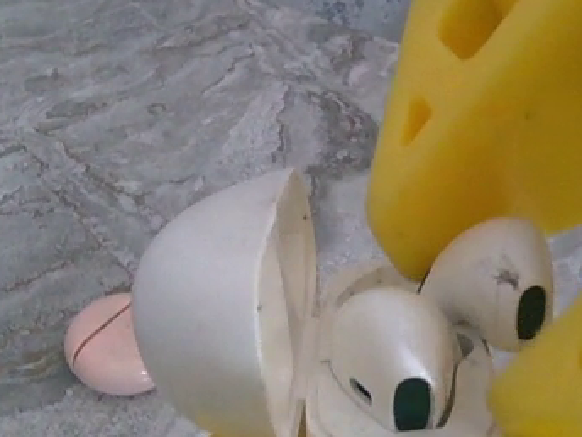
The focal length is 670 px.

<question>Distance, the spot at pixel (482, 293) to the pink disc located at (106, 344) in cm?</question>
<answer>25.5 cm</answer>
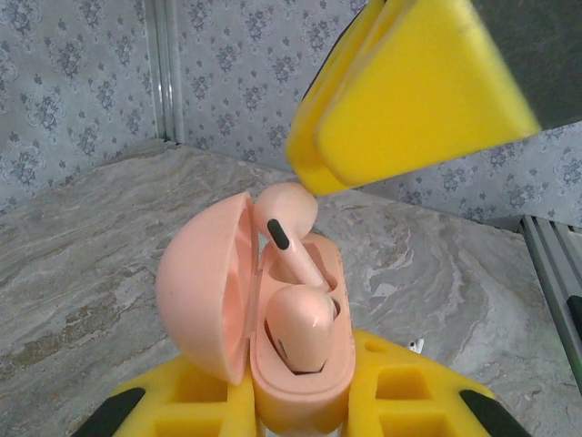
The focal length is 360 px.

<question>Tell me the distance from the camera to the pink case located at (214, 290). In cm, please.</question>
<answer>5.4 cm</answer>
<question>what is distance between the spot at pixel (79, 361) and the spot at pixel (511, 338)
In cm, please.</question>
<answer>44.5 cm</answer>
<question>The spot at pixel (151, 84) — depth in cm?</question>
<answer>69.3 cm</answer>
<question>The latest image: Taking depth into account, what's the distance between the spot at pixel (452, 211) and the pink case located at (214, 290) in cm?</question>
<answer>69.8 cm</answer>
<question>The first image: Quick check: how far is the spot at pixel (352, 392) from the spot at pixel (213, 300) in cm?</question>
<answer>1.6 cm</answer>
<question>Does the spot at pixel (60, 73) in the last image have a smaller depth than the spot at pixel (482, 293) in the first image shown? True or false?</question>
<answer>false</answer>
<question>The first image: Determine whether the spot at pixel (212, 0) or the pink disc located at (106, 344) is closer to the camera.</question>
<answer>the pink disc located at (106, 344)</answer>
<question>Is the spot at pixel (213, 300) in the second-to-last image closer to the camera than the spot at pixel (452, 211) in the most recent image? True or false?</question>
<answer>true</answer>
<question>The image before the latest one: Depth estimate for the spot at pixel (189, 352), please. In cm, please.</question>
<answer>6.4 cm</answer>
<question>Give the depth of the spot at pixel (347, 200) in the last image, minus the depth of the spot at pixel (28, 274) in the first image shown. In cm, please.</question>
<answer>25.8 cm</answer>
